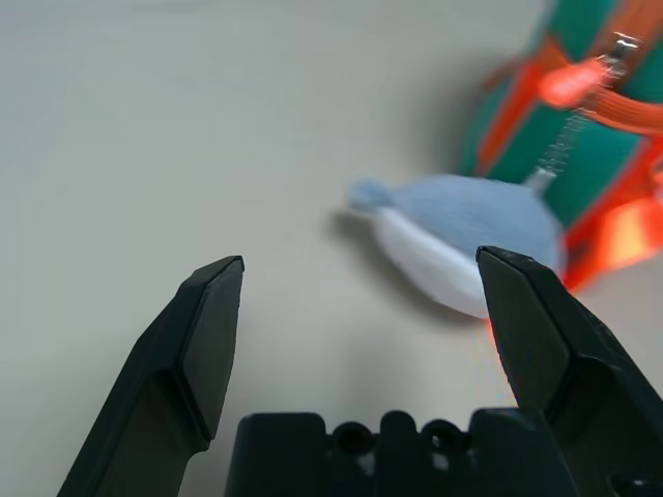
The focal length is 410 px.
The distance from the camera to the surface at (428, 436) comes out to six centimetres.
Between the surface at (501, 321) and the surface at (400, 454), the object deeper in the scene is the surface at (501, 321).
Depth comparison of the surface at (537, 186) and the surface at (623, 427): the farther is the surface at (537, 186).
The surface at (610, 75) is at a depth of eighteen centimetres.
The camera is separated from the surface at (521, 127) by twenty-one centimetres.
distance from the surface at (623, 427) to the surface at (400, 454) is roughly four centimetres
